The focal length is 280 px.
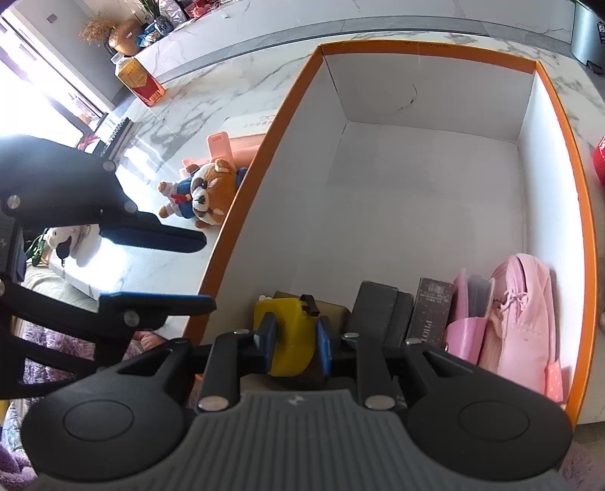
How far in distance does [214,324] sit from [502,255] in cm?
24.0

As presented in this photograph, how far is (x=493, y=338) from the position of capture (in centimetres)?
13.0

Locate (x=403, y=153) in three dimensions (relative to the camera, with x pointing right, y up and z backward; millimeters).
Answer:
(111, 107, -274)

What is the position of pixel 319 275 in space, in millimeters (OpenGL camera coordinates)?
(19, -20, -259)

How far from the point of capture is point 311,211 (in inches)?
10.63

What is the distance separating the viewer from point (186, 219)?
0.353 meters

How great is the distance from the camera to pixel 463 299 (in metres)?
0.144

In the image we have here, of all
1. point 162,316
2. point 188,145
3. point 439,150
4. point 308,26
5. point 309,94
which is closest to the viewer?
point 162,316

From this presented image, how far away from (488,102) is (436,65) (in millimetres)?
65

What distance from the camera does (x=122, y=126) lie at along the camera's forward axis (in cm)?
57.2

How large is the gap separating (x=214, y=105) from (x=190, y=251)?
41.8 cm

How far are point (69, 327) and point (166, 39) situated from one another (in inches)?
93.14

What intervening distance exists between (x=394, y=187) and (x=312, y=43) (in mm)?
397

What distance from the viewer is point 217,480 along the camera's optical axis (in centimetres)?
3.3

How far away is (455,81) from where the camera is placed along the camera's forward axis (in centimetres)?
20.0

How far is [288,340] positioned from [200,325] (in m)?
0.061

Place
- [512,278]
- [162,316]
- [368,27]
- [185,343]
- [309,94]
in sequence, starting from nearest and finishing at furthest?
[185,343]
[162,316]
[512,278]
[309,94]
[368,27]

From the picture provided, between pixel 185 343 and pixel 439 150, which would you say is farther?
pixel 439 150

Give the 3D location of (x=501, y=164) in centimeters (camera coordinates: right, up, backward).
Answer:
(21.2, 9.4, -22.9)

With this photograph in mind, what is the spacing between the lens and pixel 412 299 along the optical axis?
158 millimetres

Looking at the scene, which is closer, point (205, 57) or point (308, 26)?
point (308, 26)

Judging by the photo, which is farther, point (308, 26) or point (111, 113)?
point (111, 113)

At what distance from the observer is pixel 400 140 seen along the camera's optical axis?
0.281 metres
